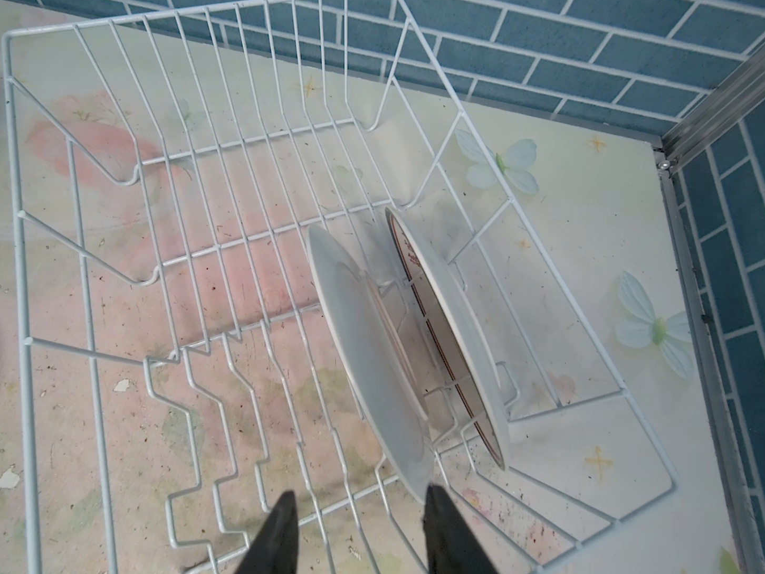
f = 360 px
the plate seen at (453, 323) forward distance from tips along the gripper's axis - 8.4 cm
L/R of the dish rack seen at (218, 196) w.r.t. gripper - left
viewer distance to the dish rack seen at (218, 196) - 37.7 cm
